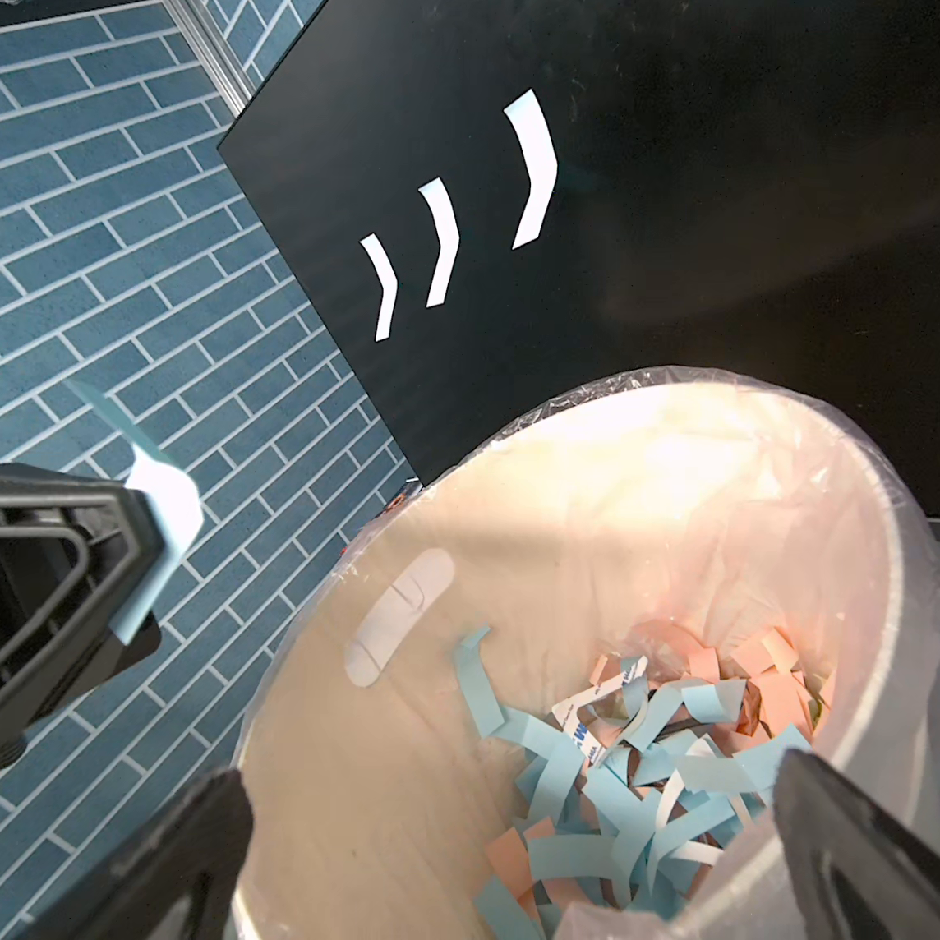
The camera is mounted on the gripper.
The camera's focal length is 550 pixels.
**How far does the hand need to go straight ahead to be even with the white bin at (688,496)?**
Roughly 20.6 cm ahead of the tips.

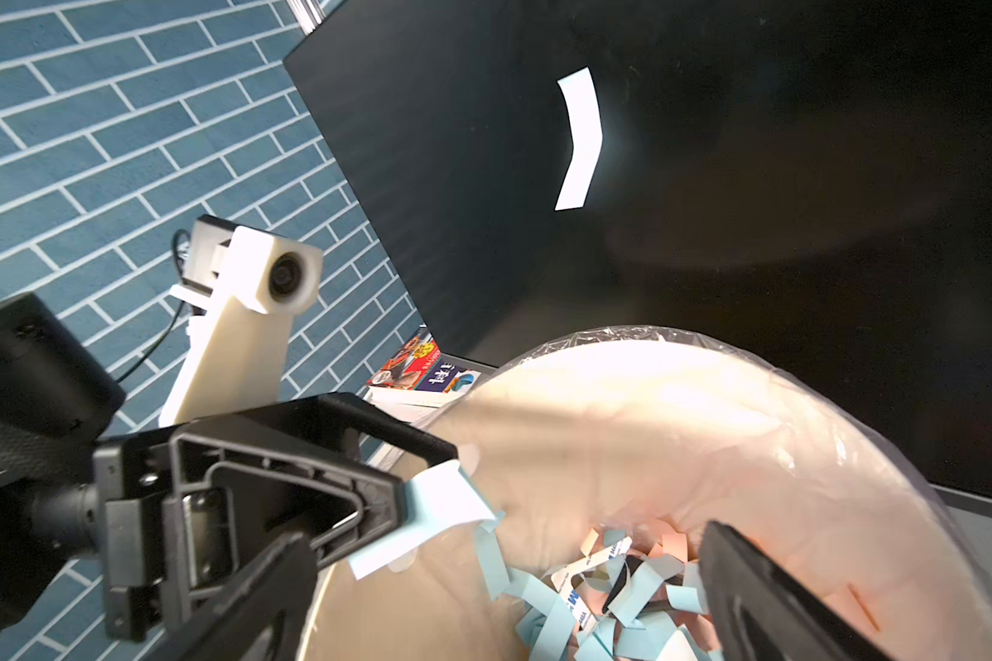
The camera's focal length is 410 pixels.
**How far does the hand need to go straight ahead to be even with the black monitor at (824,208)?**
Roughly 13.2 cm ahead of the tips.

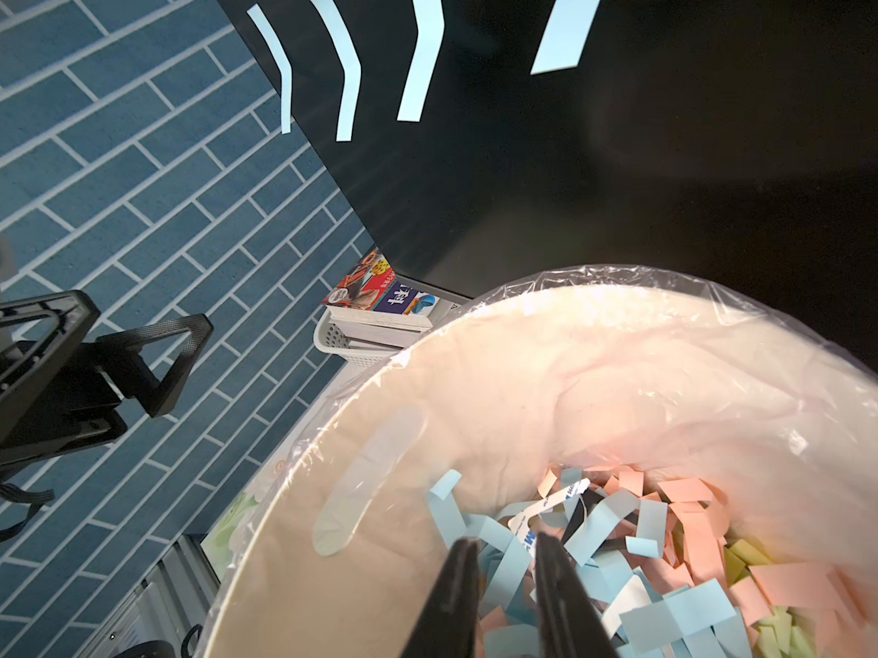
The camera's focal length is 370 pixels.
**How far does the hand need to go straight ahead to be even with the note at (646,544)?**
Roughly 10.5 cm ahead of the tips.

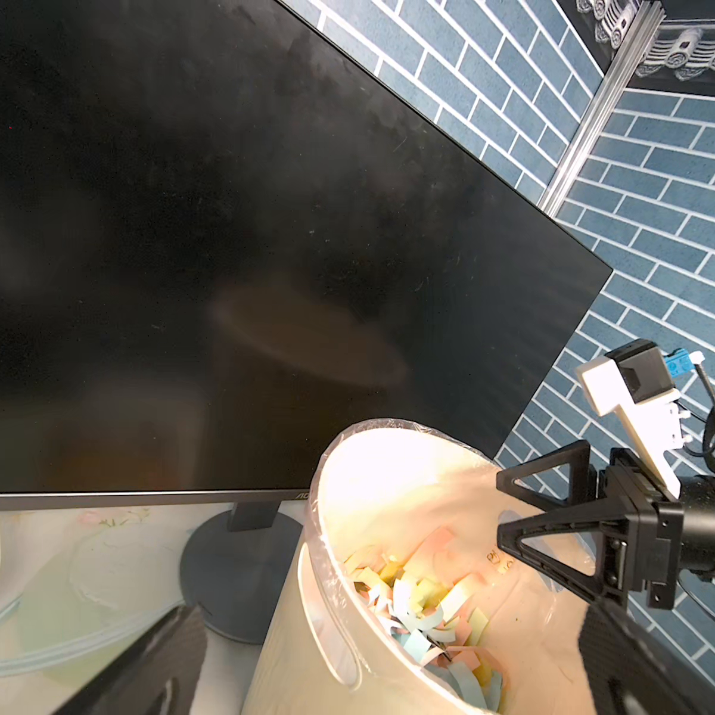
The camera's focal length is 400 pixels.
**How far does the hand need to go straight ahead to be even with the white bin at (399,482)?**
Roughly 26.0 cm ahead of the tips.

